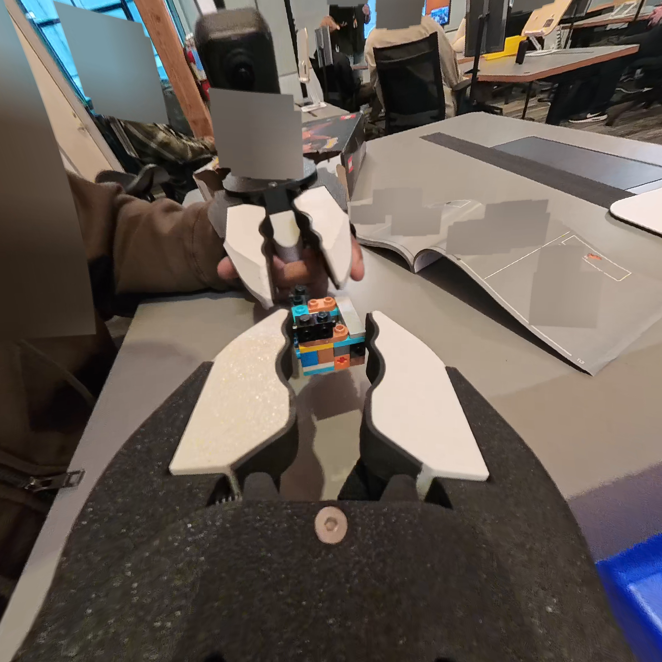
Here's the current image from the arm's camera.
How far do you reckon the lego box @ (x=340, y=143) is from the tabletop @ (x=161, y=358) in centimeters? Around 40.6 cm.
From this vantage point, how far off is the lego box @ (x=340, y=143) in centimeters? Around 43.9 cm.
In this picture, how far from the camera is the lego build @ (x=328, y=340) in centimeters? Around 12.5 cm.
